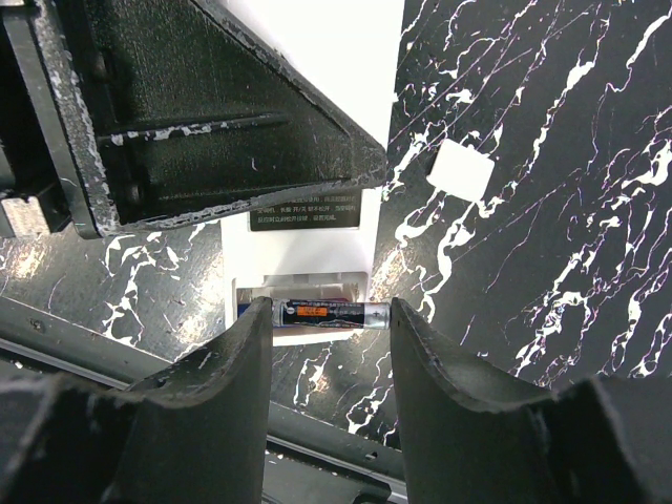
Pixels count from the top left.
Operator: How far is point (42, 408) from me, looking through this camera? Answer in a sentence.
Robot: That's 1.4 in.
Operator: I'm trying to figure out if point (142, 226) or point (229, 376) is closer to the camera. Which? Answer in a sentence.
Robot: That would be point (229, 376).
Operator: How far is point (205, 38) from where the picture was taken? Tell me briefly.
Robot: Roughly 3.9 in.
